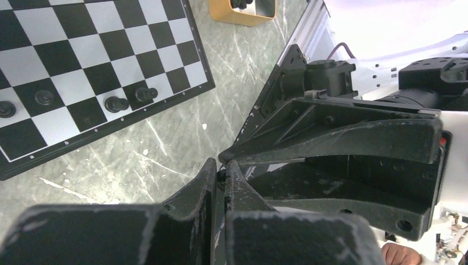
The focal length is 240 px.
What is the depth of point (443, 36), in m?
0.57
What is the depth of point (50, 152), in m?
0.25
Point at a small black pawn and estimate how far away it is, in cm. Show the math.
Position in the image: (116, 104)
Edges: (105, 104), (128, 104)
Apparent span = 128 - 105 = 23 px
Real span ~ 2.6 cm
Distance = focal length * real span / apparent span = 240 * 2.6 / 23 = 27.1 cm
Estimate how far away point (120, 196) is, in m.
0.32
